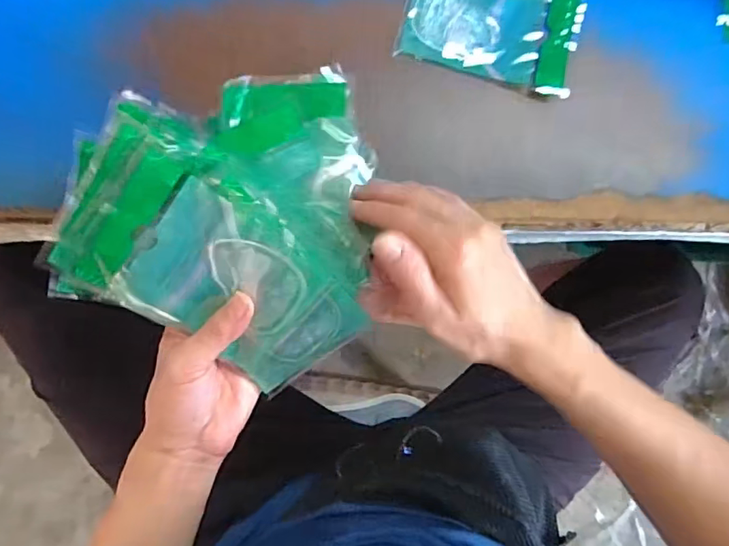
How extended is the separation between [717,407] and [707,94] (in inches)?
38.27

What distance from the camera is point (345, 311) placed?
0.353 meters

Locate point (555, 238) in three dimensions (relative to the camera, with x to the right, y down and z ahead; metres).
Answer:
(0.158, -0.028, 0.433)

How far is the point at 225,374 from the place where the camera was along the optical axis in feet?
1.235

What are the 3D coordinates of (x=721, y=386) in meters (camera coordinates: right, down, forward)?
(0.802, 0.257, 1.156)

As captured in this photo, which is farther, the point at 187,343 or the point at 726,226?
the point at 726,226

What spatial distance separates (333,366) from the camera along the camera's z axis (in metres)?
1.088

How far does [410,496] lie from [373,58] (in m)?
0.370

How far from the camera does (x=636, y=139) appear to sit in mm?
418

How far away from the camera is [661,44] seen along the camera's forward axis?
43.3 cm

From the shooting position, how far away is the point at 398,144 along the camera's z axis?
1.349 ft

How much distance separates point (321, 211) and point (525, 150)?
175mm

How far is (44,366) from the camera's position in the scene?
524 mm

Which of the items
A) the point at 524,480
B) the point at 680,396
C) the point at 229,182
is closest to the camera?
the point at 229,182

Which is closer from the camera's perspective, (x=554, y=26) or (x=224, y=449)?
(x=224, y=449)

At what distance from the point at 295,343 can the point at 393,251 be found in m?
0.101

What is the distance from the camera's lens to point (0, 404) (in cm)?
105.5

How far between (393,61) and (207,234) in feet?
0.665

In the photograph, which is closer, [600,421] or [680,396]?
[600,421]

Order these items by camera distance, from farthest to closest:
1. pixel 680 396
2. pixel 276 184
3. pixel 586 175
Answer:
1. pixel 680 396
2. pixel 586 175
3. pixel 276 184

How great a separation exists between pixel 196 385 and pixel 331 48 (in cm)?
26.8

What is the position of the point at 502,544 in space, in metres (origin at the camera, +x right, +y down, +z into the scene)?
(0.113, 0.224, 0.421)

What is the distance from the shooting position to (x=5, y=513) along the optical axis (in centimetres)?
99.1
